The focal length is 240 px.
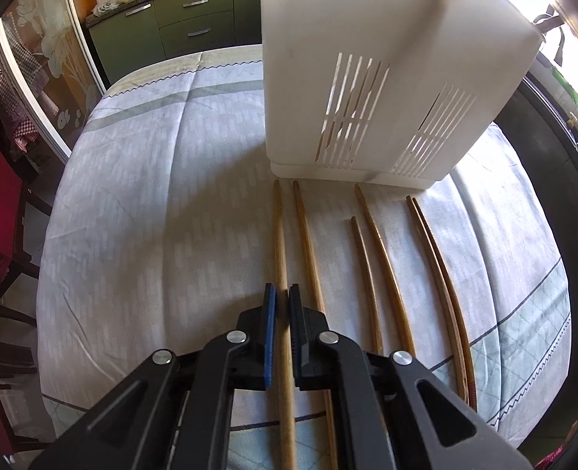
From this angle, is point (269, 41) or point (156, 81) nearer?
point (269, 41)

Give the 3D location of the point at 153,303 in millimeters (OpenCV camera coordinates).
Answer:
(-82, 42, 122)

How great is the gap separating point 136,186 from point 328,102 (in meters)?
0.150

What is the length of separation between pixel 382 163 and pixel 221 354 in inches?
5.47

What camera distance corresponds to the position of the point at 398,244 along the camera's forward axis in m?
0.148

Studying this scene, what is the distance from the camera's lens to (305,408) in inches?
4.14

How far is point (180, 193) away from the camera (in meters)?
0.154

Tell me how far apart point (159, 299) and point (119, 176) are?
0.377ft

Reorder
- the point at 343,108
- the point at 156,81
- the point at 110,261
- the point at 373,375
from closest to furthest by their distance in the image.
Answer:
the point at 373,375 < the point at 343,108 < the point at 110,261 < the point at 156,81

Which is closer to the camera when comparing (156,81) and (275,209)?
(275,209)

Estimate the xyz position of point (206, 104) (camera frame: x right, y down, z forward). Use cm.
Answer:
(-7.9, -12.8, 19.6)

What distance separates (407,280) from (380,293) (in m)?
0.023

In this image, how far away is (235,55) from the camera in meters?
0.246

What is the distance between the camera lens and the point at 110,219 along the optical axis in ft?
0.465

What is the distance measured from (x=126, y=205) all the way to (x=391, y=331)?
0.661 ft

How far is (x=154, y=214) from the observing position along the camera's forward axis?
14.6cm

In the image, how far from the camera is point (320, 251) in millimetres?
143

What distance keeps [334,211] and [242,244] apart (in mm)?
63

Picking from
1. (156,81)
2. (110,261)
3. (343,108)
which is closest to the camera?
(343,108)

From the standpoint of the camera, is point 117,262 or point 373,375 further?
point 117,262

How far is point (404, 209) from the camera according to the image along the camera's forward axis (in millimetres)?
159

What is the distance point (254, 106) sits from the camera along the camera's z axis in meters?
0.195

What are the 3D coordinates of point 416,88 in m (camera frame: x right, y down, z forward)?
(0.061, -0.068, 0.084)
